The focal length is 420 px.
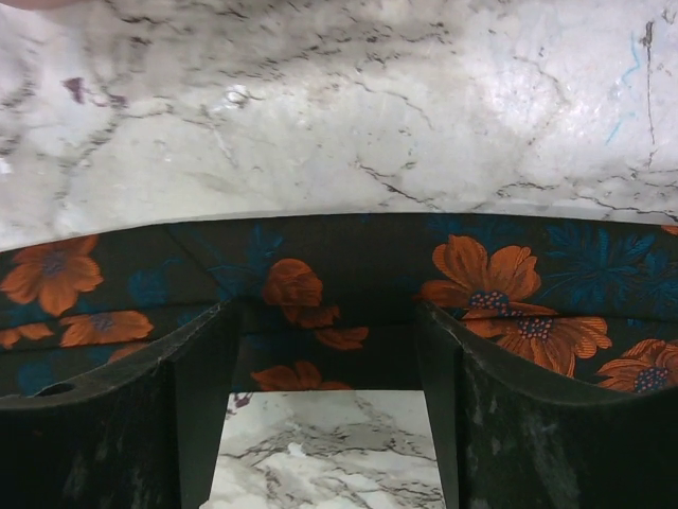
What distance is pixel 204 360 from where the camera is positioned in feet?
0.367

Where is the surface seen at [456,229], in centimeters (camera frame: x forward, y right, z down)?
(13.9, 3.8, -0.9)

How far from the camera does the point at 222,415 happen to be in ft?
0.417

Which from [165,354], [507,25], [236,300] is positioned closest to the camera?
[165,354]

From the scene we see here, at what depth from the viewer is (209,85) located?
5.72 inches

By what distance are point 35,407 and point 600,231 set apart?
15.0 cm

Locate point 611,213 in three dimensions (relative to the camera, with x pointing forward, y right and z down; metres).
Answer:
(0.141, 0.092, -0.015)

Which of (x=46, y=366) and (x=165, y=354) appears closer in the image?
(x=165, y=354)

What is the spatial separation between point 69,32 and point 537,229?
6.95 inches

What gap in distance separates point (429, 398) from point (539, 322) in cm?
5.4

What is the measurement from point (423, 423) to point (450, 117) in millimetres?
119

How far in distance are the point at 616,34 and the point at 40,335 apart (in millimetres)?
243

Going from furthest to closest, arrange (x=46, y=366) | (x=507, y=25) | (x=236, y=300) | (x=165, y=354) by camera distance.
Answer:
(x=46, y=366)
(x=236, y=300)
(x=507, y=25)
(x=165, y=354)

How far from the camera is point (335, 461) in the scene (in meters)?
0.179

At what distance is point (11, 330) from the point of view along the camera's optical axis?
176 millimetres

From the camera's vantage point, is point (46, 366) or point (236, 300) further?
point (46, 366)

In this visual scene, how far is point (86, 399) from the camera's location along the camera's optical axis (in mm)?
66

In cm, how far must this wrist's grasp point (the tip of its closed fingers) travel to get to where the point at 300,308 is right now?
1.4

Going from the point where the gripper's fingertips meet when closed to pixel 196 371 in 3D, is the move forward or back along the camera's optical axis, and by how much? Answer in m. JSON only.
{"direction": "back", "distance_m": 0.044}

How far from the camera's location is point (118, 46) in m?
0.145

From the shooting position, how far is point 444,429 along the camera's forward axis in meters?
0.108

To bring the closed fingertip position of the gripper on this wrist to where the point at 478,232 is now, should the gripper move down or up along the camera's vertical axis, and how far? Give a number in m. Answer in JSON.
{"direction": "up", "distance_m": 0.028}

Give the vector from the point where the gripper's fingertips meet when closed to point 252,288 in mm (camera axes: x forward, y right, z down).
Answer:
(5, -28, -8)

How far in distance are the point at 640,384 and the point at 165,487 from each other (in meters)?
0.156

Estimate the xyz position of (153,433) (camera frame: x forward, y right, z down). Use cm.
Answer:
(8.2, -3.8, 3.5)

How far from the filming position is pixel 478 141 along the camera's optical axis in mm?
140

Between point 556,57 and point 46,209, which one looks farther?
point 46,209
